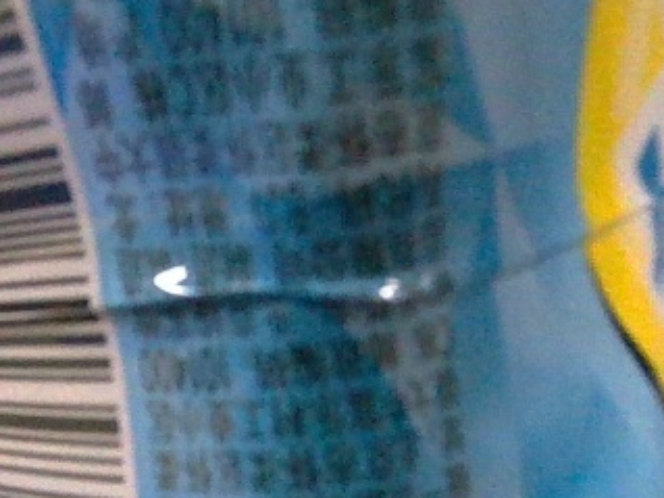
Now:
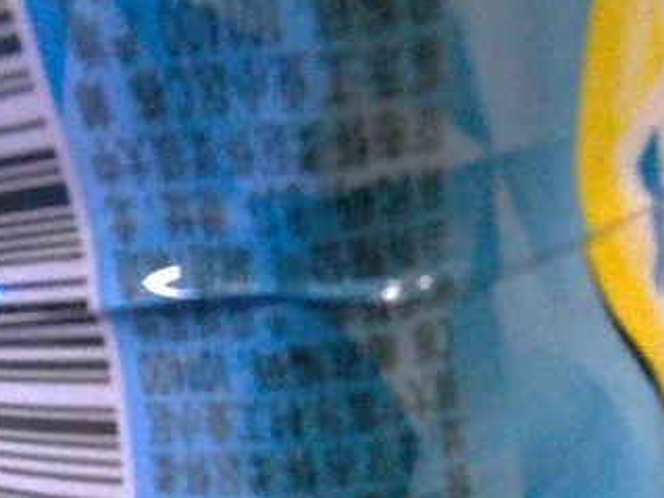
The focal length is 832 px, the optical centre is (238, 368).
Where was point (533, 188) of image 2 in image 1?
moved
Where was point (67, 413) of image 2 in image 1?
moved
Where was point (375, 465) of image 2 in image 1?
moved
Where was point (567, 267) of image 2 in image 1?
moved
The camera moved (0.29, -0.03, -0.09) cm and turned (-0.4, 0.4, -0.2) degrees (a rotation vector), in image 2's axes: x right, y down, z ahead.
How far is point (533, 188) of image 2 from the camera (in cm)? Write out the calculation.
In image 1: it moved, so can't triangulate
Estimated depth: about 6.3 cm
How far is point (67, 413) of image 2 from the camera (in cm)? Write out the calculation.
In image 1: it moved, so can't triangulate
Estimated depth: about 6.2 cm
